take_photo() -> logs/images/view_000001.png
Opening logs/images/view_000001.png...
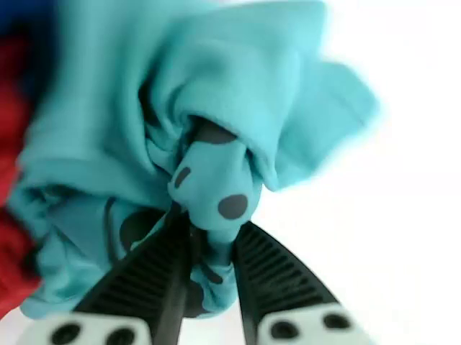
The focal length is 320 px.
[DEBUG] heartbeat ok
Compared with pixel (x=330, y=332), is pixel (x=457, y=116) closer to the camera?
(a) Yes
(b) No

(b) No

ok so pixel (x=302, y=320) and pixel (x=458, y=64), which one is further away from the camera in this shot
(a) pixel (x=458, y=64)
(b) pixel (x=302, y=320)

(a) pixel (x=458, y=64)

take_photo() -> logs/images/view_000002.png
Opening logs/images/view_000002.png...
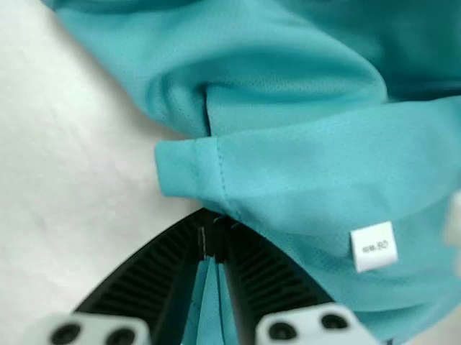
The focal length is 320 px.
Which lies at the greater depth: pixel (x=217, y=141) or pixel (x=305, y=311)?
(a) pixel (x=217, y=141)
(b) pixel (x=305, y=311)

(a) pixel (x=217, y=141)

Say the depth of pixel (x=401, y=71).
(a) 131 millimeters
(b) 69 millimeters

(a) 131 millimeters

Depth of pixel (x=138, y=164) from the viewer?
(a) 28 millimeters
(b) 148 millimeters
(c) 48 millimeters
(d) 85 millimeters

(b) 148 millimeters

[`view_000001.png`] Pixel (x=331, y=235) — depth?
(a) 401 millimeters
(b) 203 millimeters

(b) 203 millimeters

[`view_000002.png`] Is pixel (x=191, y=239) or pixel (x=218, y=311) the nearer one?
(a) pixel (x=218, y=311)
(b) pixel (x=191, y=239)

(b) pixel (x=191, y=239)

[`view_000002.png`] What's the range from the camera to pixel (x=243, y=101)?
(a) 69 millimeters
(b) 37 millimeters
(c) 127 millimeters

(c) 127 millimeters

